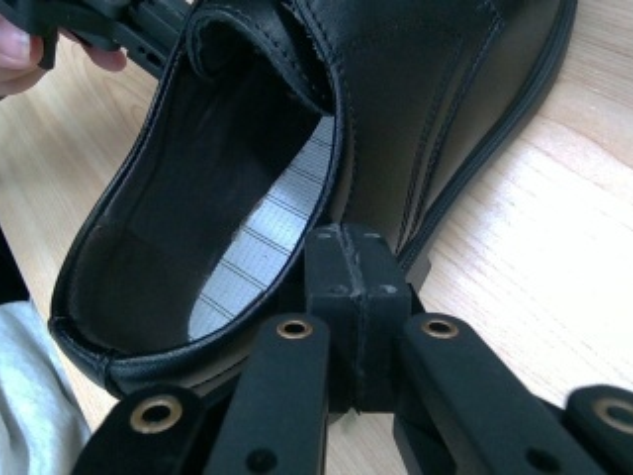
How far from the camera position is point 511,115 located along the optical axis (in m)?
0.166

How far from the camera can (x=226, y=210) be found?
7.33 inches

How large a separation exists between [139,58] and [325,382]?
0.142 meters

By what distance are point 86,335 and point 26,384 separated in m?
0.157

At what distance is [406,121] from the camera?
0.117m

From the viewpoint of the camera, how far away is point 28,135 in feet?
1.051

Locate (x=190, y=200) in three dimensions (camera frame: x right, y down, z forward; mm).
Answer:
(-51, -15, 172)

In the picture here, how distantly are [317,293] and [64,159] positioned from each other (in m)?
0.283

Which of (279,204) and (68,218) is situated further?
(68,218)

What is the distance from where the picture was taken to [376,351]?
80 millimetres

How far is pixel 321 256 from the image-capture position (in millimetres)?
91

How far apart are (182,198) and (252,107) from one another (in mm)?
46

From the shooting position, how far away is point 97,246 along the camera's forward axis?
5.52 inches

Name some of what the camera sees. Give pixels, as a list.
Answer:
- striped insole [264, 246]

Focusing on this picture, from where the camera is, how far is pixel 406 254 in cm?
15.4

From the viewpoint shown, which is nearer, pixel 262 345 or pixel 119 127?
pixel 262 345

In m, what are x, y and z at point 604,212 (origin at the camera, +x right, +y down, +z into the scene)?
(0.100, -0.009, 0.151)

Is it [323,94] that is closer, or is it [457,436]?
[457,436]
